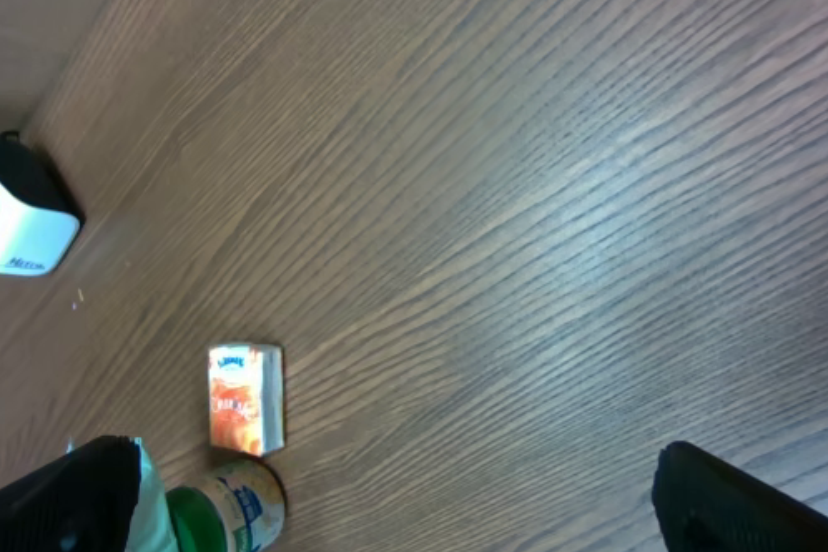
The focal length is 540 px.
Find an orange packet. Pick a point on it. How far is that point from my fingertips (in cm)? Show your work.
Where the fingertips would meet: at (398, 466), depth ~ 9.5 cm
Orange packet: at (243, 363), depth ~ 38.2 cm
Forward = object depth - fingertip depth = 38.2 - 9.5 = 28.7 cm
Right of the fingertips ~ -11.0 cm
Down from the fingertips ~ 3.2 cm
Straight-line distance = sqrt(forward**2 + right**2 + down**2) = sqrt(28.7**2 + (-11.0)**2 + 3.2**2) = 30.9 cm
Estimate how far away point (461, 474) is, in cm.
33.2
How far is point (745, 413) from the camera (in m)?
0.258
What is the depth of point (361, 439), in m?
0.368
